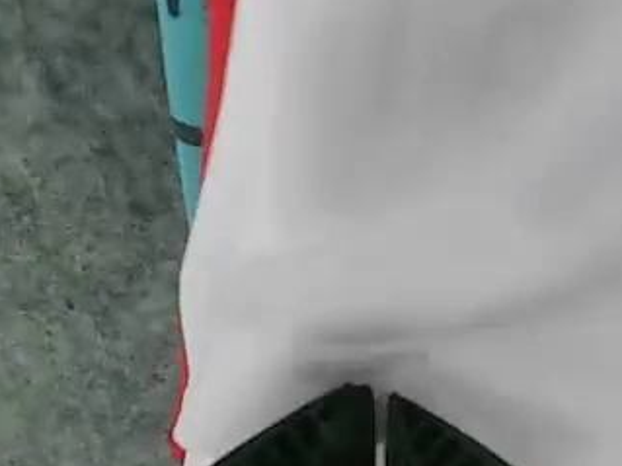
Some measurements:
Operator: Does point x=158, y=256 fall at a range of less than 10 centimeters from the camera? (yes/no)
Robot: No
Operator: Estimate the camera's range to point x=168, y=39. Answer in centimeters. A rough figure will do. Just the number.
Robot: 13
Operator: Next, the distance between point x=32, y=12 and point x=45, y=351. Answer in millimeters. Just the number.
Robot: 77
